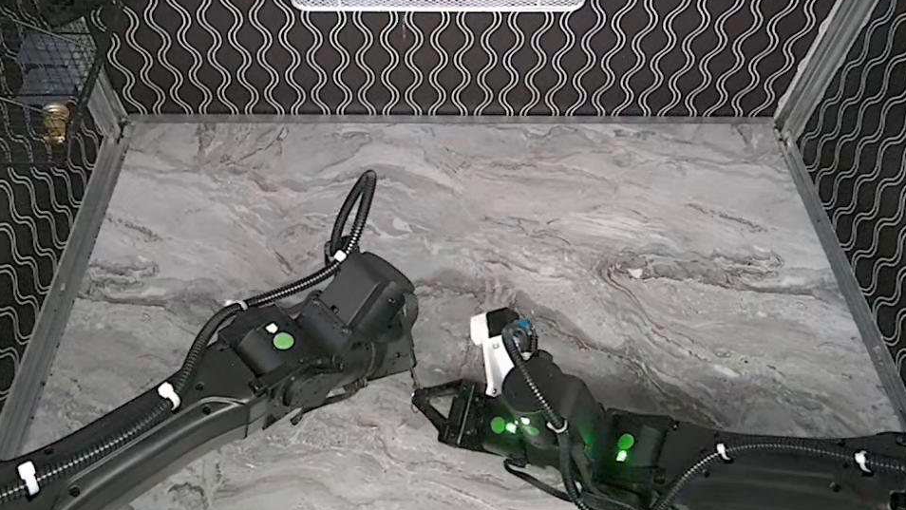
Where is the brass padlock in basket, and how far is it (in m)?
(54, 115), 0.821 m
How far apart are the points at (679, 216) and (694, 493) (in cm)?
62.1
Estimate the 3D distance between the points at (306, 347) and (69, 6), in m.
0.642
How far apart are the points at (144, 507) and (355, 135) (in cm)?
63.3
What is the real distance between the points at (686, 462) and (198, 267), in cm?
72.5
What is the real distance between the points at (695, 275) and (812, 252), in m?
0.193
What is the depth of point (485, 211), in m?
1.099
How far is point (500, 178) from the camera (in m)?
1.147
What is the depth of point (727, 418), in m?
0.901
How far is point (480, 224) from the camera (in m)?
1.085
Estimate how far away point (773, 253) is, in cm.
105.9
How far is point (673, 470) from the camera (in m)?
0.568
